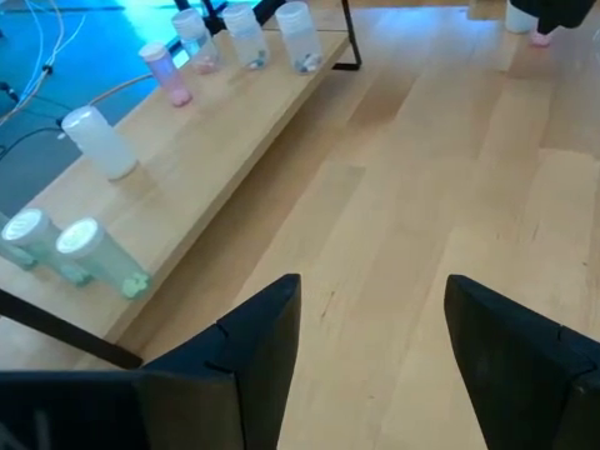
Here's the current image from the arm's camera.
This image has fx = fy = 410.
larger camera distance the spot at [540, 378] or the spot at [173, 174]: The spot at [173, 174].
the spot at [195, 125] z-depth: 42.1 cm.
closest between the spot at [139, 61] and the spot at [194, 378]: The spot at [194, 378].
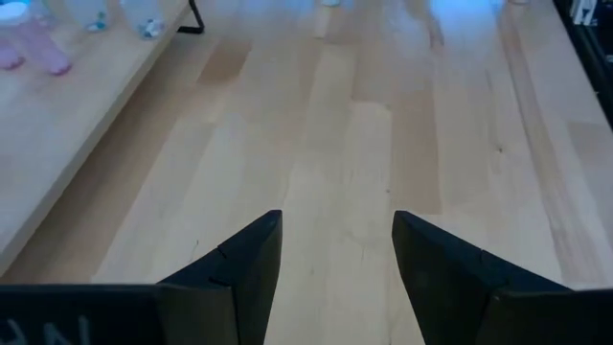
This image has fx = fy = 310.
larger camera distance the spot at [522, 248] or the spot at [423, 119]: The spot at [423, 119].
the spot at [14, 71] z-depth: 32.1 cm.
closest between the spot at [76, 272] and the spot at [268, 274]: The spot at [268, 274].
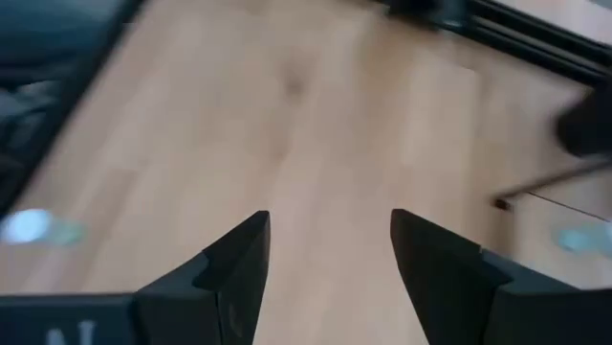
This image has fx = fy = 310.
larger camera distance the spot at [367, 261] or the spot at [505, 63]: The spot at [505, 63].
the spot at [409, 326] z-depth: 33.8 cm.
closest between the spot at [496, 40] and the spot at [167, 202]: The spot at [167, 202].
